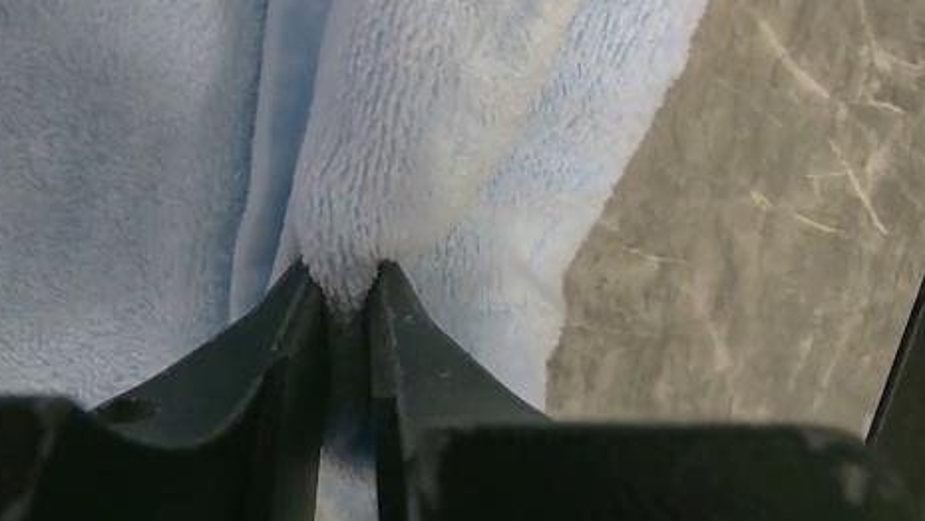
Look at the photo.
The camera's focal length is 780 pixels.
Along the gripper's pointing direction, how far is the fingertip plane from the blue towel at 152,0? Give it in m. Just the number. 0.036
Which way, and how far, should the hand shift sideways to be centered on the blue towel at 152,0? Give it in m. left 0.037
